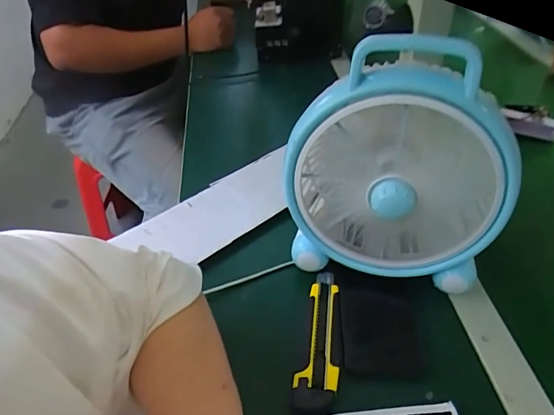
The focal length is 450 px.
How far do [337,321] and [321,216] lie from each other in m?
0.12

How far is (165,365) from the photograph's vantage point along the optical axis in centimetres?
32.9

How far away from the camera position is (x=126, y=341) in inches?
12.52

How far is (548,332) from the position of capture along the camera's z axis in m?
1.00

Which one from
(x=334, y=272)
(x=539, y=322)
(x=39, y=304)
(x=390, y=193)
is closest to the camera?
(x=39, y=304)

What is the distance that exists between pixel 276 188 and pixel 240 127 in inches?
21.15

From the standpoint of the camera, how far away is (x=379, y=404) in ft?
1.25

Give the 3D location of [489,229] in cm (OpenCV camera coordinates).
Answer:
(19.7, 2.0, 41.4)

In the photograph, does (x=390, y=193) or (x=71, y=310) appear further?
(x=390, y=193)

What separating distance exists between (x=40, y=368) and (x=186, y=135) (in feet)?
3.33

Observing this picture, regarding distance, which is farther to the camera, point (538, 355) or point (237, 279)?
point (538, 355)

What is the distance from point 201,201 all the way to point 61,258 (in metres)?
0.31

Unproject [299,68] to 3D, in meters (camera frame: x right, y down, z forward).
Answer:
(0.048, -0.294, 0.942)

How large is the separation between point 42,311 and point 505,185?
37.1 centimetres

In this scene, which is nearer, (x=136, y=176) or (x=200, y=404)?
(x=200, y=404)

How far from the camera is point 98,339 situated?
0.952ft

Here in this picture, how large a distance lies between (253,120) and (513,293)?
70.1 cm

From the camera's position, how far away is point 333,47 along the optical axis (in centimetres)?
91.3

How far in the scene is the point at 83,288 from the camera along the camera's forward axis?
0.29 metres

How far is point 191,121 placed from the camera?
1146 mm

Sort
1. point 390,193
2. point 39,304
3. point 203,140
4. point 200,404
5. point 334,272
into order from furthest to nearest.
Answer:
point 203,140
point 334,272
point 390,193
point 200,404
point 39,304

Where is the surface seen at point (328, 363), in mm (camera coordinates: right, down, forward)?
(47, 143, 407)

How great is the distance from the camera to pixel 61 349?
265 mm
